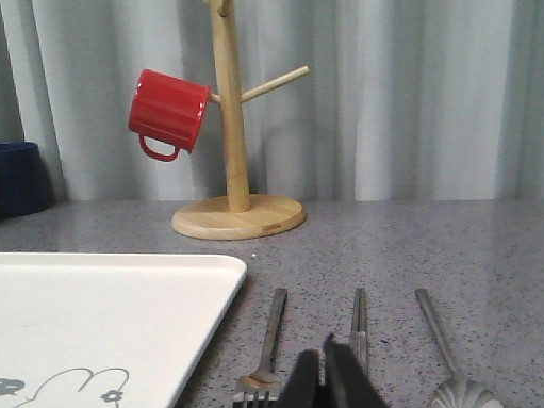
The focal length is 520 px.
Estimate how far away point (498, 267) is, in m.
0.452
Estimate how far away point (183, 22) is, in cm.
61.3
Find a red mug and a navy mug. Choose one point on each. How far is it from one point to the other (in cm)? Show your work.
Red mug: pixel (168, 103), depth: about 51.2 cm
Navy mug: pixel (15, 185), depth: about 62.5 cm
Gap across the image: about 22.2 cm
Depth gap = 62.5 - 51.2 = 11.3 cm
Straight-line distance = sqrt(gap across the image^2 + depth gap^2) = sqrt(22.2^2 + 11.3^2) = 24.9 cm
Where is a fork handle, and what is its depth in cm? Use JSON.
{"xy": [268, 356], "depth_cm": 32.4}
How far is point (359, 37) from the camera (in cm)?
60.5
